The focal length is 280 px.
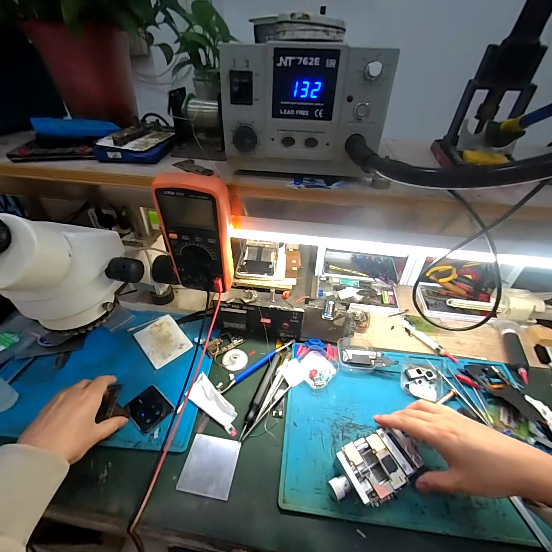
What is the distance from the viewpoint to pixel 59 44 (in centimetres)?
43.7

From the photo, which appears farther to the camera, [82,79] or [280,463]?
[82,79]

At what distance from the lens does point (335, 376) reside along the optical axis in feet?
1.528

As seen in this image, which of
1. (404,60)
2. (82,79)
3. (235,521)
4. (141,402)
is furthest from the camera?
(404,60)

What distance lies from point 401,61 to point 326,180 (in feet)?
1.557

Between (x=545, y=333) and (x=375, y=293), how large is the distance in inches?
12.36

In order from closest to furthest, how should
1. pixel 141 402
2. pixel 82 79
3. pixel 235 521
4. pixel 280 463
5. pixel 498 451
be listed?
pixel 498 451 → pixel 235 521 → pixel 280 463 → pixel 141 402 → pixel 82 79

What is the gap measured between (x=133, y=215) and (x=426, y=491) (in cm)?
56.8

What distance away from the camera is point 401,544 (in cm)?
31.1

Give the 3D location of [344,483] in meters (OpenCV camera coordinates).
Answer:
(0.083, 0.252, 0.335)

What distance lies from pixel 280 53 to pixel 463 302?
539 mm

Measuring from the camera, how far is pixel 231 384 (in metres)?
0.457

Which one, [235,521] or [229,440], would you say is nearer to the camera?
[235,521]

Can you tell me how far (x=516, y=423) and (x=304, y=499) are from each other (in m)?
0.326

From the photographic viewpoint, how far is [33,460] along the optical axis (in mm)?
268

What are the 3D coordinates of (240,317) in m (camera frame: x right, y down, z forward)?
(-0.065, 0.075, 0.506)

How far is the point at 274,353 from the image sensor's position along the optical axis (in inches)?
19.47

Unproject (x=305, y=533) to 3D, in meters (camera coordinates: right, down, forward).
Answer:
(0.034, 0.296, 0.319)

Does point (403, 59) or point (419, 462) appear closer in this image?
point (419, 462)

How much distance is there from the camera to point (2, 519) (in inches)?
9.33

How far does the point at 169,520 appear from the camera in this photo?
1.067 ft

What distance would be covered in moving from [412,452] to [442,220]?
30.0 cm

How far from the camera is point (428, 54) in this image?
565 millimetres
